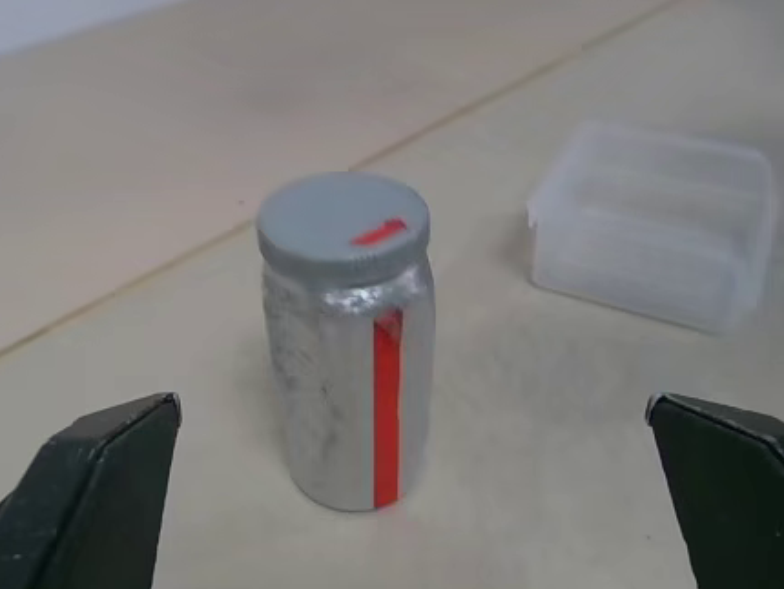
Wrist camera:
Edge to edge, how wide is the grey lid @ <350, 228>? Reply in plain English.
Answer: A grasp on the grey lid @ <350, 228> requires a jaw opening of about 4.9 cm.
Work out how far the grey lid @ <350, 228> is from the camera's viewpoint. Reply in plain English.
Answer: The distance between the lens and the grey lid @ <350, 228> is 20.4 cm.
